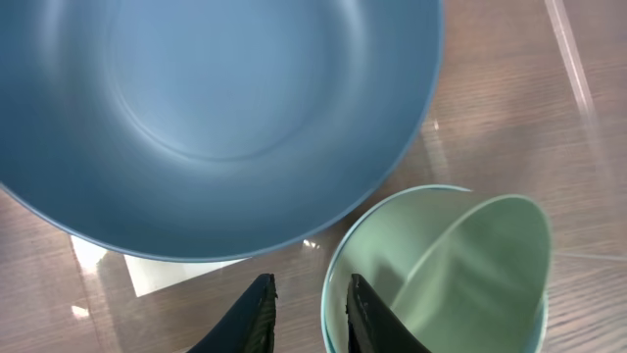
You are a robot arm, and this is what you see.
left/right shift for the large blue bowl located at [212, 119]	6 centimeters left
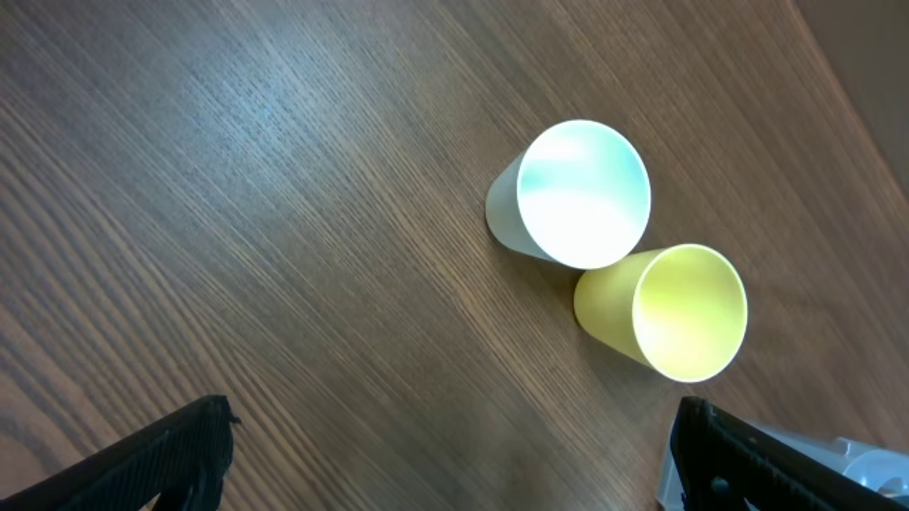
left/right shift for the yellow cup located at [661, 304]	14 centimeters right
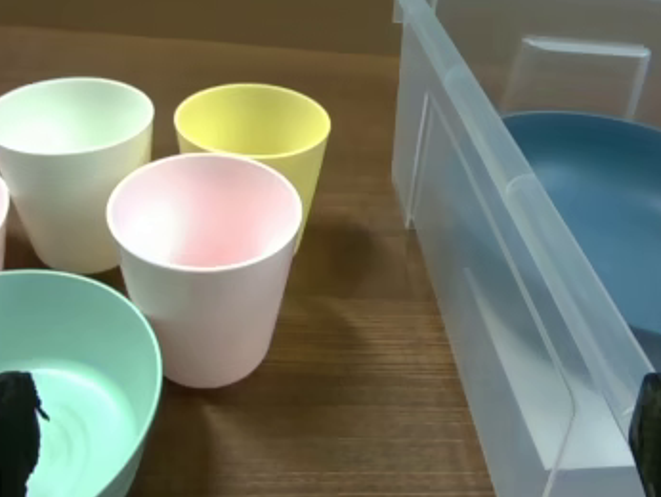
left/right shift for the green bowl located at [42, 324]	13 centimeters left
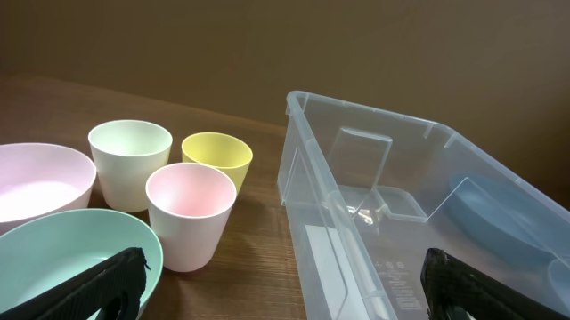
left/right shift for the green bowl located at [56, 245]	19 centimeters left
